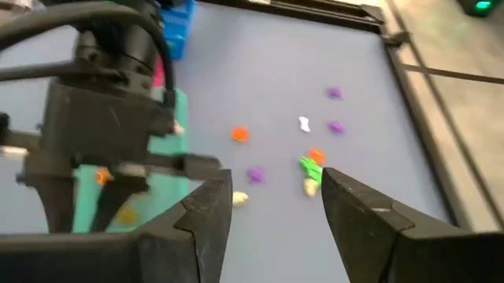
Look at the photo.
the blue basket at (177, 16) left/right from fingers - 144 mm left
tool-frame up/down offset to the blue basket at (177, 16) - 105 mm up
the blue basket at (177, 16) depth along approach from the fingertips - 412 mm
